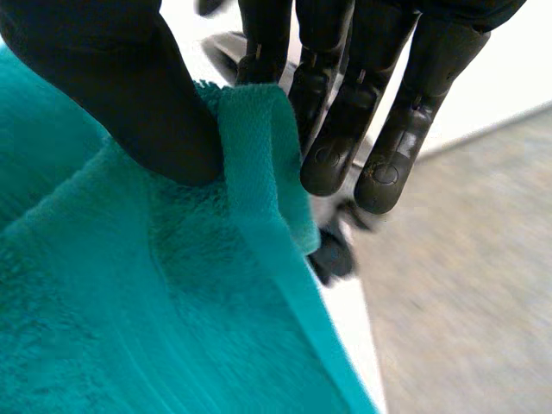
### in the picture how much farther away the spot at pixel x=430, y=184 is than the spot at pixel x=432, y=267
Report lengths in inches.
4.7

### What's the distance between the spot at pixel x=430, y=184 and the spot at pixel x=432, y=267 in inches?
8.5

### Along the viewing direction, how far away is the spot at pixel x=361, y=308 in inches?
26.6

